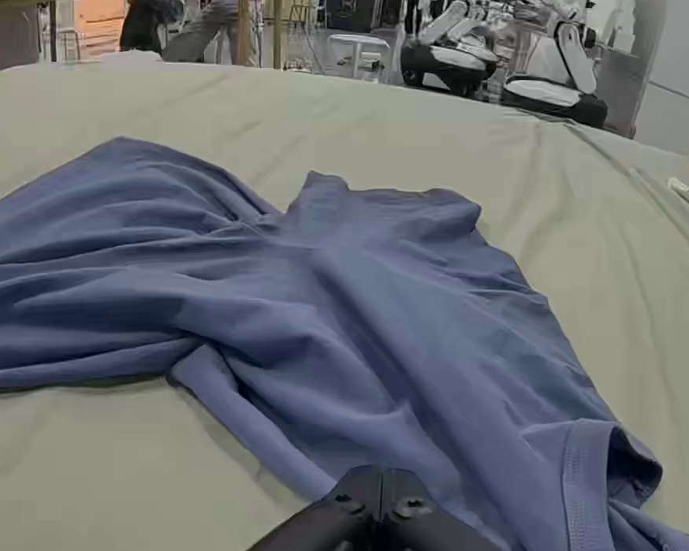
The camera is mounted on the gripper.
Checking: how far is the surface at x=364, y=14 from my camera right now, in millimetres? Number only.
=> 7215
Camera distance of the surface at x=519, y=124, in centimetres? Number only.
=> 82.4
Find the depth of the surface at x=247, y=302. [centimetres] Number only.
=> 22.3
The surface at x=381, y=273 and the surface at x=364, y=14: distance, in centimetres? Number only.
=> 839.3
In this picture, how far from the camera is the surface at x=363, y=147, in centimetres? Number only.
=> 56.6
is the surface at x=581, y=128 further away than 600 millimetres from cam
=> Yes
